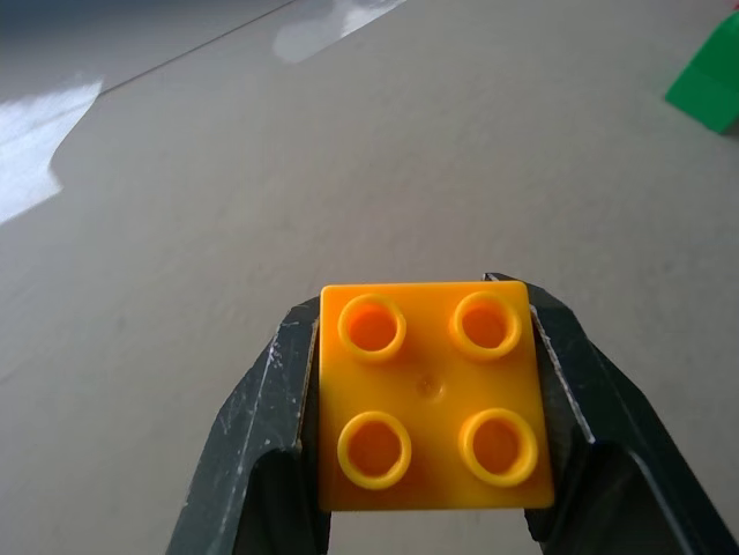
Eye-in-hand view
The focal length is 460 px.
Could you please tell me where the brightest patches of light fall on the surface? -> Towards the upper left.
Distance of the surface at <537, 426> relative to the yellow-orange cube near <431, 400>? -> 16 mm
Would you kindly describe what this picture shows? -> A dark two-fingered gripper holds a yellow-orange toy block with four round studs above a plain greyish surface, with part of a green object at the upper right.
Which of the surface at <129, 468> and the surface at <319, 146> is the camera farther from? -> the surface at <319, 146>
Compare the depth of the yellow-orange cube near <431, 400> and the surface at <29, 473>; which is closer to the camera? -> the yellow-orange cube near <431, 400>
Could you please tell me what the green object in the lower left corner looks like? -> The green object is at the upper right, not the lower left.
